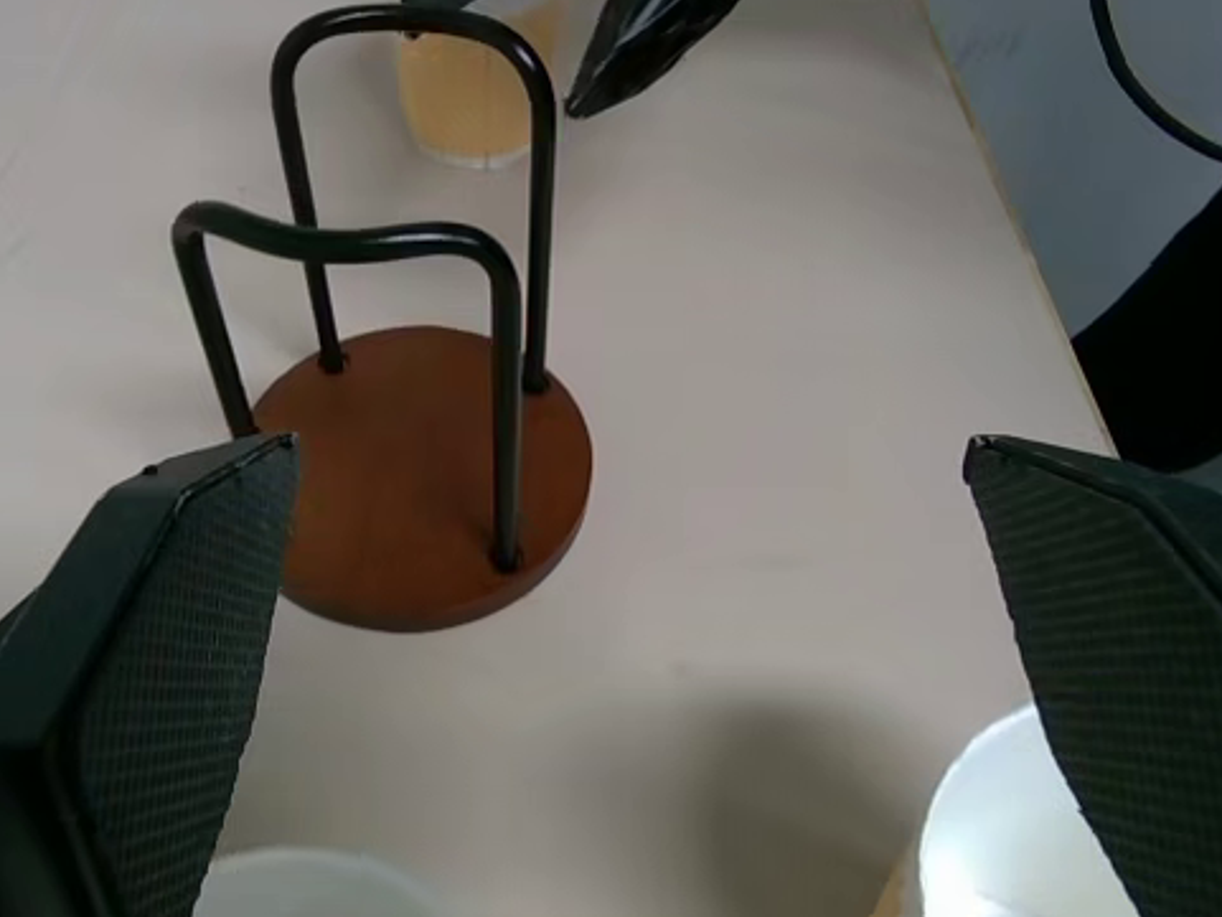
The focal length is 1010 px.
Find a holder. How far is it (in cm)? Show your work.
Position in the image: (389, 565)
Opposite edges: (347, 7), (411, 631)
Size in pixels = √((411 - 347)² + (631 - 7)²) = 627 px
True size ≈ 15.6 cm
Distance = focal length · true size / size in pixels = 1010 · 15.6 / 627 = 25.1 cm
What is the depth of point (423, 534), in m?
0.280
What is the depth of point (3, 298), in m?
0.344
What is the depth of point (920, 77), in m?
0.442
